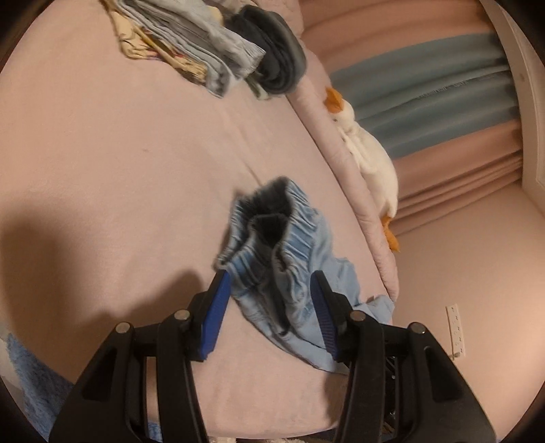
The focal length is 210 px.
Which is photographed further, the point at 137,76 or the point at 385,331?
the point at 137,76

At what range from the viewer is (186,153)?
0.590 ft

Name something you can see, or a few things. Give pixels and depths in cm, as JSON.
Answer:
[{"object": "white goose plush", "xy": [368, 159], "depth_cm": 75.5}]

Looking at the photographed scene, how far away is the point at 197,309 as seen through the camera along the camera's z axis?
0.084 m

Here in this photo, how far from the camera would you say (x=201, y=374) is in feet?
0.374

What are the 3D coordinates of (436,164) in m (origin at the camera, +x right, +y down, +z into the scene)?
(1.238, -0.450, 1.192)

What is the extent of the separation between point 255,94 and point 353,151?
18.71 inches

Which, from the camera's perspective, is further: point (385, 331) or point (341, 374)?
point (341, 374)

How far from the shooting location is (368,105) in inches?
42.36

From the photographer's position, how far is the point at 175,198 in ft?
0.509

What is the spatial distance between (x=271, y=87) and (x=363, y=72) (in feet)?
3.420

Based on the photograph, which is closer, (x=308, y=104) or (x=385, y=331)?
(x=385, y=331)

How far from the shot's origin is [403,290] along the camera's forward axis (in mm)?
1334

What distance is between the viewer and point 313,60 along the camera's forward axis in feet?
2.675

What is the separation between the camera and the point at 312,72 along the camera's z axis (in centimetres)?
75.0

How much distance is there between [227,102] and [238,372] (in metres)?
0.330

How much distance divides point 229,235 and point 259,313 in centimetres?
7.4

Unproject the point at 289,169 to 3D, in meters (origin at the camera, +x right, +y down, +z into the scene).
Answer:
(0.030, -0.096, 0.367)
